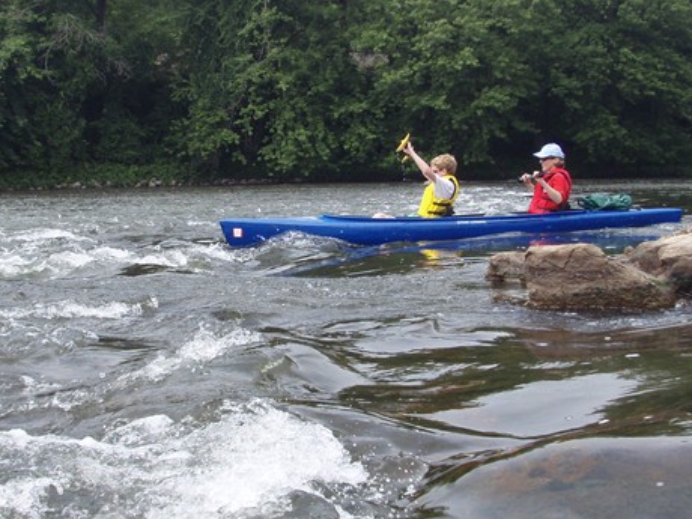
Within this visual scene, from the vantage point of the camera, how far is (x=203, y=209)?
18.9 m

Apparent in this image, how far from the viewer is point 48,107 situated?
29795mm

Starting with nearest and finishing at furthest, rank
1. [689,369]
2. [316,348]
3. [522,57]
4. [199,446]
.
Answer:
[199,446] → [689,369] → [316,348] → [522,57]

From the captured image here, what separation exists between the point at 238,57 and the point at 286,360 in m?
26.1

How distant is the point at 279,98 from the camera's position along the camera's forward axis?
3113cm

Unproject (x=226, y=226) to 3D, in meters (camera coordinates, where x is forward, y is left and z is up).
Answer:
(11.57, 1.40, 0.39)

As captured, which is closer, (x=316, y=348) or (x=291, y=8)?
(x=316, y=348)

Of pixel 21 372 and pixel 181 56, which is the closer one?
pixel 21 372

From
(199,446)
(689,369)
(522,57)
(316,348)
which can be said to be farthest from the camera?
(522,57)

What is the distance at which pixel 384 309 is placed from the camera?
754 centimetres

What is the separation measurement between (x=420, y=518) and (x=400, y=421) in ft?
3.32

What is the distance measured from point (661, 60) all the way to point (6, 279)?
90.5ft

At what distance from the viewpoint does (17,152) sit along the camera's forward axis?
96.2 feet

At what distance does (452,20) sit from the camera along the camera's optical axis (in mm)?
30408

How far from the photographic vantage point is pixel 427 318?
277 inches

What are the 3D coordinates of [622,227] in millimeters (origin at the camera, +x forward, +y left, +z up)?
(12580, -3447, 399)

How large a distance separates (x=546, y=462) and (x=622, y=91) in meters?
30.4

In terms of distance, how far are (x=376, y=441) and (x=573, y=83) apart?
94.8 feet

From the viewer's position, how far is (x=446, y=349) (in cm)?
598

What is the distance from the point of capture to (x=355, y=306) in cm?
772

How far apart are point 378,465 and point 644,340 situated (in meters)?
2.63

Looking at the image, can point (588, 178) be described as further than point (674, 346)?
Yes

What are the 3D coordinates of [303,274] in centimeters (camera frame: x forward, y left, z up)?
(965, 42, -15)
